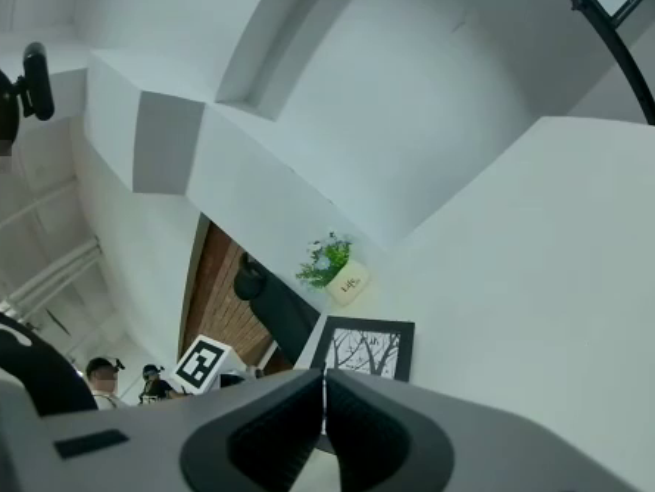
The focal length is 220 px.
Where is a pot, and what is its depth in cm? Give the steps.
Location: (342, 271)
Endpoints: (334, 299), (363, 266)
Size in the image = √((363 - 334)² + (299 - 266)²) = 44 px
Real size ≈ 11.5 cm
Distance from the camera = focal length · real size / size in the image = 220 · 11.5 / 44 = 57.5 cm
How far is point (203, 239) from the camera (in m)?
1.137
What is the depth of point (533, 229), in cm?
21.0
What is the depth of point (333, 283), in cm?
56.7
